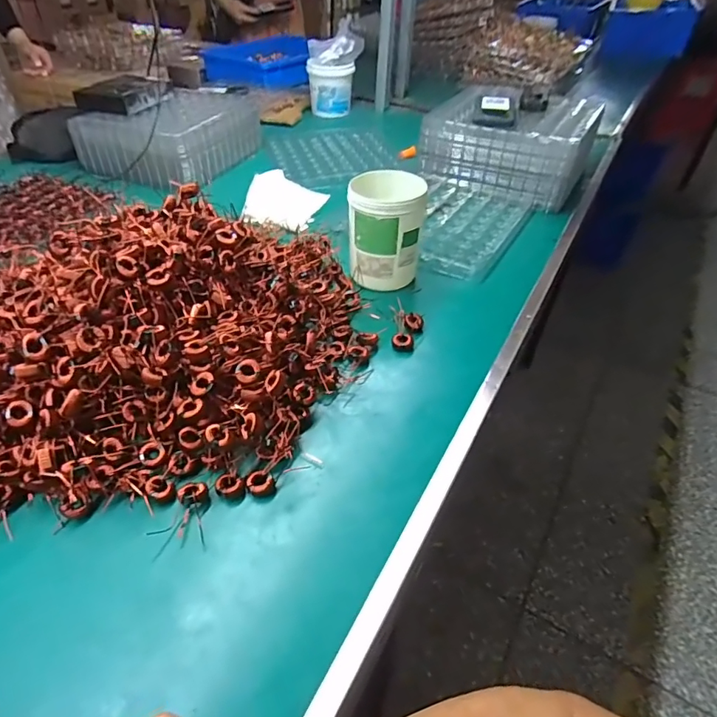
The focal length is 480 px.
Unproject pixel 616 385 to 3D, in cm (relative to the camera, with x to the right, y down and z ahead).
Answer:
(80.1, 8.8, 154.4)

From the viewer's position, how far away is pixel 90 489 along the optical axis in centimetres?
42.4

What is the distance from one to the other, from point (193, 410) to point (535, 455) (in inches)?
45.27

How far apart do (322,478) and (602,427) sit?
120.5 cm

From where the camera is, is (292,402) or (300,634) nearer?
(300,634)

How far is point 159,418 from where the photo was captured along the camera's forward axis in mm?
474

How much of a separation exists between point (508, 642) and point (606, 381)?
2.853ft

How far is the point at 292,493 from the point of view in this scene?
18.12 inches

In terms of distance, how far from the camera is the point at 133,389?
1.557 feet

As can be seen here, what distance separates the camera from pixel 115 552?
0.411 metres

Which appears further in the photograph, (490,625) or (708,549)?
(708,549)

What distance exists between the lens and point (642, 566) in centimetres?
114.0

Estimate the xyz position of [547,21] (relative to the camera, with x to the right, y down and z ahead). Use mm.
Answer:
(604, -1085, 1652)

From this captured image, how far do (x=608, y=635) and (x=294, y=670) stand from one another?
3.223 ft

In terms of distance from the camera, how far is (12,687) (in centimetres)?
31.8

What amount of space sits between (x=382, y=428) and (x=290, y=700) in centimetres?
26.8

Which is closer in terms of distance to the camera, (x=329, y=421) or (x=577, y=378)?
(x=329, y=421)

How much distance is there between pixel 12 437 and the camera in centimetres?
46.1

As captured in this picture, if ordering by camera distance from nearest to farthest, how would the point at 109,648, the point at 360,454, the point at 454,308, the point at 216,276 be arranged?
the point at 109,648 → the point at 360,454 → the point at 216,276 → the point at 454,308

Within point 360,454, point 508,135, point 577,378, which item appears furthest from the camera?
point 577,378

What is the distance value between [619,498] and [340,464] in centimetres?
109.1

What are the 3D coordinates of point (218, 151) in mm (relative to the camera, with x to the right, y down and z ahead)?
(-294, -428, 1006)

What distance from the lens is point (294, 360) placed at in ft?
1.815
